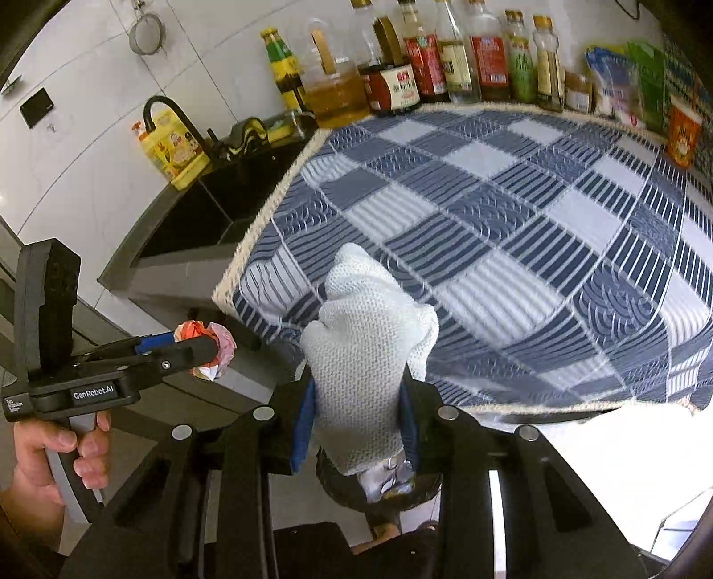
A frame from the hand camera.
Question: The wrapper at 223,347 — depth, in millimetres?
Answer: 177 millimetres.

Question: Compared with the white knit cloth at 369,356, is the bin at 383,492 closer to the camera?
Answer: Nope.

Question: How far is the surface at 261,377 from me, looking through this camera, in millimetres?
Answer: 1068 millimetres.

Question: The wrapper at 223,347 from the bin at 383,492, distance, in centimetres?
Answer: 45.7 centimetres.

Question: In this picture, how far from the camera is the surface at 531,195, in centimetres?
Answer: 22.9 centimetres.

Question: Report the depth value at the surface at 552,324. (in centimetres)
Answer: 16.4 centimetres.

